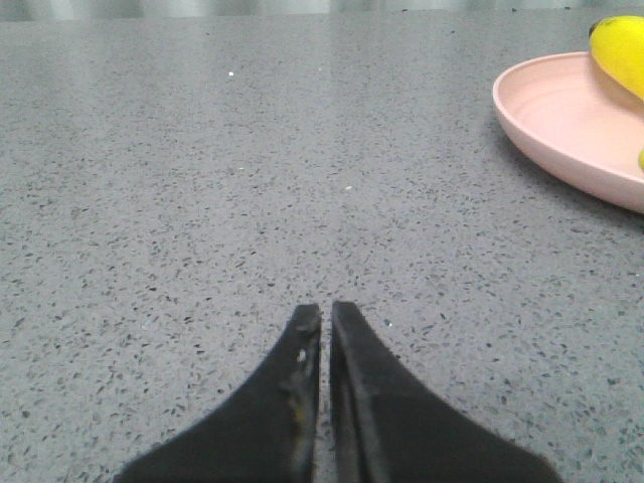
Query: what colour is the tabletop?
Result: grey with dark and light speckles
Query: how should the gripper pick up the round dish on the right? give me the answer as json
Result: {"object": "round dish", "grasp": "pinch the rim gently", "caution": "keep it level so nothing on it slides off"}
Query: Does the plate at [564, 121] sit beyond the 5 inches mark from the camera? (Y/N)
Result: Y
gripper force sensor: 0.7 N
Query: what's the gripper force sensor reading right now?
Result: the gripper force sensor reads 0.7 N.
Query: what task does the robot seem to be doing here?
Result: not clear, maybe tabletop pick and place
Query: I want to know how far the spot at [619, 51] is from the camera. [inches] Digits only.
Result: 12.4
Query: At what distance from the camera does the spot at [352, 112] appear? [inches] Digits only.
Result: 13.7
